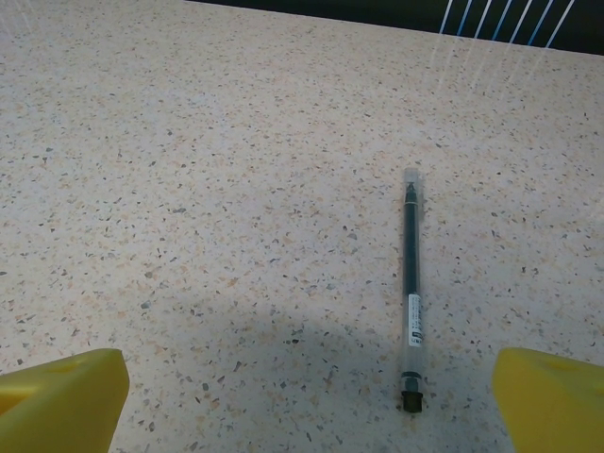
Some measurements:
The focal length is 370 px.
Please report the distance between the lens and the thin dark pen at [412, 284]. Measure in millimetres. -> ~189 millimeters
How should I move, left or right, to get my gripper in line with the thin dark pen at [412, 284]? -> Right
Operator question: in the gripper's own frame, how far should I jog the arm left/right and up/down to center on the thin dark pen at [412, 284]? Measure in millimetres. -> Right: 54 millimeters; down: 36 millimeters
